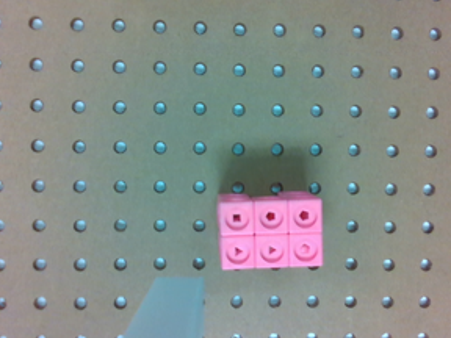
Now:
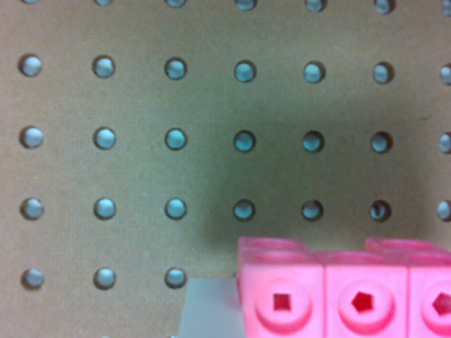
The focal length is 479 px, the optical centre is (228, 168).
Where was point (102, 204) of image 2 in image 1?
[158, 184]
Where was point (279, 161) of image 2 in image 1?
[257, 160]
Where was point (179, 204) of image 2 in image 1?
[201, 184]
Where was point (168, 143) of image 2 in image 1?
[195, 149]
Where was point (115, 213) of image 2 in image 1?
[165, 189]
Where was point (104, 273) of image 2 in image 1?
[159, 221]
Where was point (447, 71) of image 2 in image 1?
[354, 108]
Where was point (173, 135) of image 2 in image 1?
[197, 145]
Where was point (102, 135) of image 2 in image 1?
[158, 145]
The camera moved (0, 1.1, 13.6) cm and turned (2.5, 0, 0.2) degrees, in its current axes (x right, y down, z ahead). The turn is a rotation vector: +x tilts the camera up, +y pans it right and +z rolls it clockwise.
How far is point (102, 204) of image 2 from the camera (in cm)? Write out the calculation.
Match in image 1: (158, 184)
Lens distortion: small
With the camera's turn undone = (158, 184) rotated by (-2.5, 0, -0.2) degrees = (158, 205)
Shift in x = 158 - 102 = 56 px
Pixels from centre = 158 - 228 = -70 px
Depth = (focal length · move right - pixels from centre · move ahead) / shift = (479 · 0 - (-70) · 13.6) / 56 = (0 - (-952)) / 56 = 952 / 56 = 17.0 cm
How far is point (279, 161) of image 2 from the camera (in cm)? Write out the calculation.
Match in image 1: (257, 160)
Lens distortion: small
With the camera's turn undone = (257, 160) rotated by (-2.5, 0, -0.2) degrees = (257, 181)
Shift in x = 257 - 279 = -22 px
Pixels from centre = 257 - 228 = 29 px
Depth = (focal length · move right - pixels from centre · move ahead) / shift = (479 · 0 - 29 · 13.6) / (-22) = (0 - 394.4) / (-22) = -394.4 / (-22) = 17.9 cm
